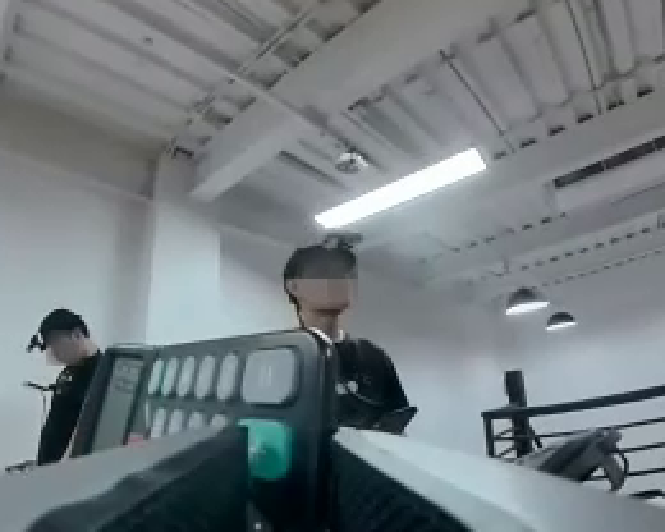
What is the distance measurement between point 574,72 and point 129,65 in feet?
9.300

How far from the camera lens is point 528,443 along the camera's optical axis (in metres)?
3.673

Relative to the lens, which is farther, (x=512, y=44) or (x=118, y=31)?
(x=512, y=44)

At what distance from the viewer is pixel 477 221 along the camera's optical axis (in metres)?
4.310

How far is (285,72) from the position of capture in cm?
212.4

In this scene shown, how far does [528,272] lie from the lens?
5.444 m

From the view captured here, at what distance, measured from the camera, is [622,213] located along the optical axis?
3852 millimetres

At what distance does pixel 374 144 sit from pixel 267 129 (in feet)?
3.287

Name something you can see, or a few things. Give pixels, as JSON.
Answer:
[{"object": "calculator", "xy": [213, 405]}]

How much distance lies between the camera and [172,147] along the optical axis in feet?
8.522

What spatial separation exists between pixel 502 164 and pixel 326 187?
1535 mm

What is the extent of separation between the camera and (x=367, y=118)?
2577 millimetres

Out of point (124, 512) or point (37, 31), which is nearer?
point (124, 512)

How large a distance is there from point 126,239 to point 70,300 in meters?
0.590

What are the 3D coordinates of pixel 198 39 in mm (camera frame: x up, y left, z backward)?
(1233, 710, -1810)

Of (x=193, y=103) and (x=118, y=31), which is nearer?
(x=118, y=31)

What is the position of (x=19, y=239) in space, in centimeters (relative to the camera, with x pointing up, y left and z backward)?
(14.5, 193.5, -193.5)

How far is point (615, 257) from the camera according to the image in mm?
4933
